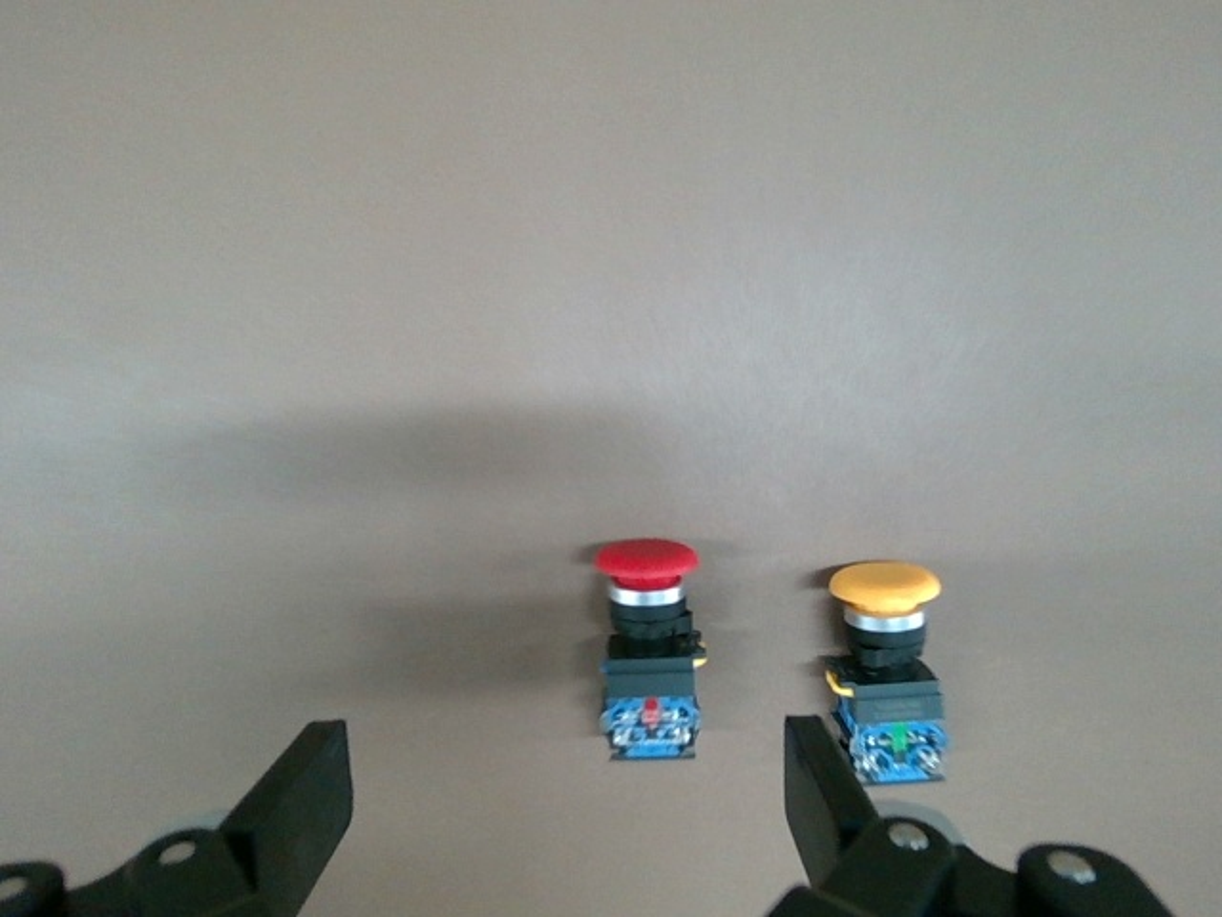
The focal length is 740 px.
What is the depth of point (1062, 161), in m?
0.277
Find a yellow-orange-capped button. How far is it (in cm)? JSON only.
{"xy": [881, 587], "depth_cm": 26.9}
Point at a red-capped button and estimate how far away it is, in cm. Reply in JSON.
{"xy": [642, 564], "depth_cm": 26.8}
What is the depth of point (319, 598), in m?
0.297
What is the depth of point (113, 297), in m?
0.288
